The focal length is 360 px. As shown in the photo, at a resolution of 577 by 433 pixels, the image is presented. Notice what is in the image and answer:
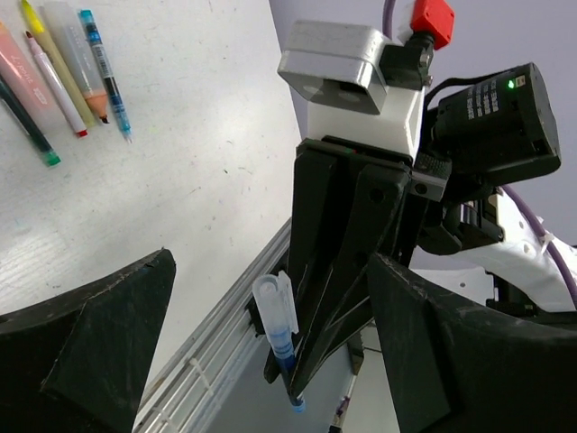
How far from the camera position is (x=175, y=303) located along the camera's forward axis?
1.394 feet

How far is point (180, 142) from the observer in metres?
0.438

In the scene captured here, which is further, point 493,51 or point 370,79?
point 493,51

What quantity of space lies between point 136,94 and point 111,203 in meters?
0.123

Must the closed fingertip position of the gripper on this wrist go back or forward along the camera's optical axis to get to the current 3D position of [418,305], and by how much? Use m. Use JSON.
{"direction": "back", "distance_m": 0.057}

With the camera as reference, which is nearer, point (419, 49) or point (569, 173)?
point (419, 49)

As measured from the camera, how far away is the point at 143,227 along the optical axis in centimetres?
38.7

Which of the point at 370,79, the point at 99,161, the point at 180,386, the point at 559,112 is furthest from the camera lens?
the point at 559,112

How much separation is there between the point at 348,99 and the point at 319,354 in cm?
12.5

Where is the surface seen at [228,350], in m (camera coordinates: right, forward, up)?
(-0.078, 0.516, -0.191)

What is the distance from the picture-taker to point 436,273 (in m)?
0.493

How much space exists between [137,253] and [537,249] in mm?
397

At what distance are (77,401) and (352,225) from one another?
0.130 metres

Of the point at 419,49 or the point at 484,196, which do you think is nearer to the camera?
the point at 419,49

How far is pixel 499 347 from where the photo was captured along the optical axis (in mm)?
58

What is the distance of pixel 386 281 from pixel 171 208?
34.6 cm

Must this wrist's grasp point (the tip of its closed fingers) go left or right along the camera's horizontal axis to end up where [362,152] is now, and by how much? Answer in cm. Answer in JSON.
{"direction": "right", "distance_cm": 4.7}

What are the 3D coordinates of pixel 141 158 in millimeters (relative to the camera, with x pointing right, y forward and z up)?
(-153, 386, 67)

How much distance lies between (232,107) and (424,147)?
1.220ft

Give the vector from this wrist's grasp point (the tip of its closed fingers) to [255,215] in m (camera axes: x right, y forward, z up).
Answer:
(-0.038, 0.435, 0.025)

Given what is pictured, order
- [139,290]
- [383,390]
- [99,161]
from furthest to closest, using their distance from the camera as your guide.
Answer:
[383,390]
[99,161]
[139,290]

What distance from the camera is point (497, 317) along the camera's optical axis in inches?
3.12

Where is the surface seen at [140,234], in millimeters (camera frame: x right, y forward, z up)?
(-153, 382, -15)

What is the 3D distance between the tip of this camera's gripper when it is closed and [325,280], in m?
0.061

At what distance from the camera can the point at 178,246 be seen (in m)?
0.432

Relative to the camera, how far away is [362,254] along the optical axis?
0.177 meters

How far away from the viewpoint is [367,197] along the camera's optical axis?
0.167m
